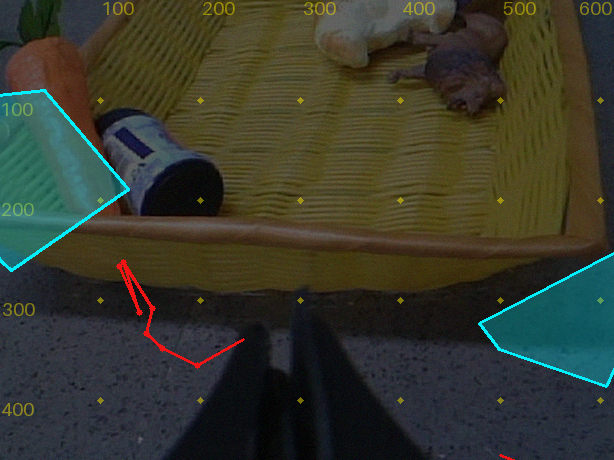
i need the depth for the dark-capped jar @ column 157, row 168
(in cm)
Around 35.8cm.
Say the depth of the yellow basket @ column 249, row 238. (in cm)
The yellow basket @ column 249, row 238 sits about 29.3cm away.
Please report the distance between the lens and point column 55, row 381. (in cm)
32.8cm or so.
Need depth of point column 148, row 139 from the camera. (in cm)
Approximately 37.9cm.
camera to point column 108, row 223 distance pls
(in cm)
Its depth is about 30.3cm.
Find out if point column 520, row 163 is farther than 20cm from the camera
yes
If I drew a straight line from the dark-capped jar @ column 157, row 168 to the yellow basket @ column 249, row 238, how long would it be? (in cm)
It's about 8.8cm.
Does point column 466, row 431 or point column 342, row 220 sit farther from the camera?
Point column 342, row 220, I'd say.
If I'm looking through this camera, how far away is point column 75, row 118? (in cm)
Approximately 37.2cm.
